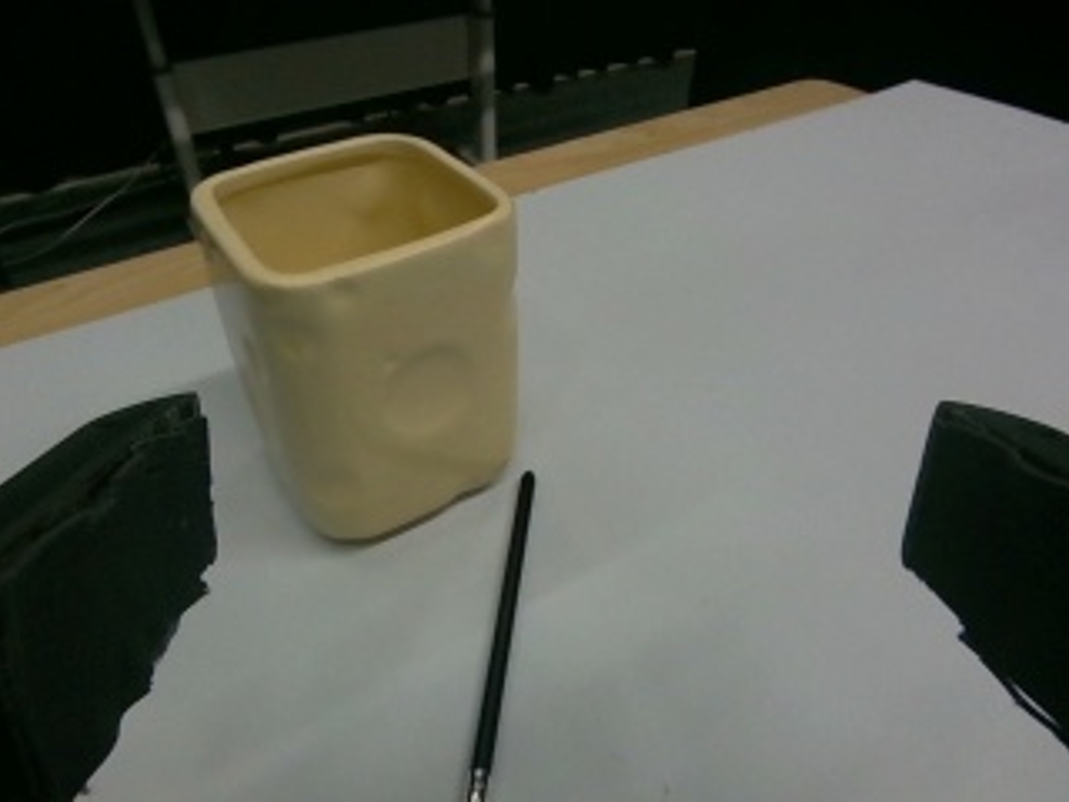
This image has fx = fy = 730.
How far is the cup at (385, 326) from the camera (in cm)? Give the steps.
Actual size ~ 13.2 cm
Opposite edges: (334, 144), (437, 511)
Size in pixels = sqrt((437 - 334)**2 + (511 - 144)**2) = 381 px
Depth = focal length * actual size / size in pixels = 730 * 13.2 / 381 = 25.3 cm
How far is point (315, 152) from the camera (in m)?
0.25
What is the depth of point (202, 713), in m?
0.21
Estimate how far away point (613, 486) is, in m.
0.28
